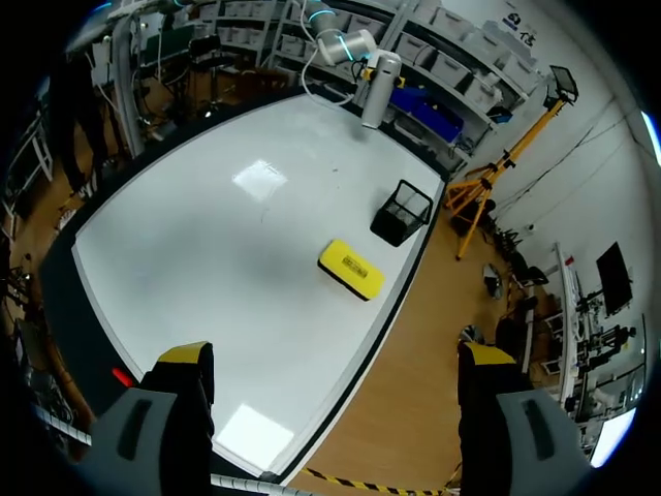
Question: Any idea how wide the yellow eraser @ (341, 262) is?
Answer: 5.6 centimetres

